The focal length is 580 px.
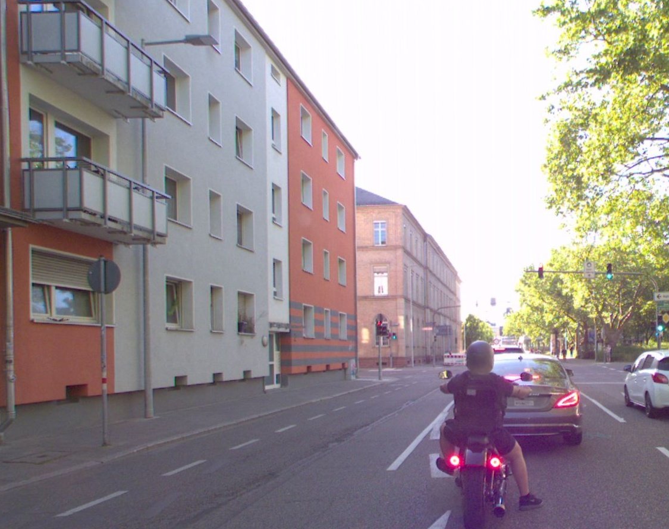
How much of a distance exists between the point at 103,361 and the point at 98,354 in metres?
0.19

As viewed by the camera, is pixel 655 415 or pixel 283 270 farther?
pixel 283 270

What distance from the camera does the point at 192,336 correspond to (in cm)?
1709

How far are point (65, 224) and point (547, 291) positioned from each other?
2449 inches

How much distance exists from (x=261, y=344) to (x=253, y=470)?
512 inches

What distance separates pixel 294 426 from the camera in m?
12.7

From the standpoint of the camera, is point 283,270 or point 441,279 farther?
point 441,279

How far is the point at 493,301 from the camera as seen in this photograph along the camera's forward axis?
50300 mm

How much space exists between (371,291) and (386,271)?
83.1 inches

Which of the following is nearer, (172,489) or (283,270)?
(172,489)

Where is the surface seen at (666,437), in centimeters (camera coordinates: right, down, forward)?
(536, 272, 814)

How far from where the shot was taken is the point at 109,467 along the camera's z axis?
9360 millimetres

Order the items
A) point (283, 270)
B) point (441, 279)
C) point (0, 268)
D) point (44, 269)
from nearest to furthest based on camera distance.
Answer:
point (0, 268) → point (44, 269) → point (283, 270) → point (441, 279)

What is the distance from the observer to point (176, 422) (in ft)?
45.7

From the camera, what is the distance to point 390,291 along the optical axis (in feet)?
163

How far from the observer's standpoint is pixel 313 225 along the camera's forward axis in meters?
27.0

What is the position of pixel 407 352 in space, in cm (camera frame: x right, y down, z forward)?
(644, 741, 4965)

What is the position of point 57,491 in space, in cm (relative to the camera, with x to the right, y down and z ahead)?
(-313, 272, 779)

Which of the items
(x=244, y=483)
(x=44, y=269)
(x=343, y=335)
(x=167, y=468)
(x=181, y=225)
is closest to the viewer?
(x=244, y=483)

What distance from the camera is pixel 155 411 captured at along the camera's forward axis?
15608mm

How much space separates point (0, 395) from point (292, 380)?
13329 millimetres

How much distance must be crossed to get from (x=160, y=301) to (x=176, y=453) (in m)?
6.32

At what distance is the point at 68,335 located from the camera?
511 inches
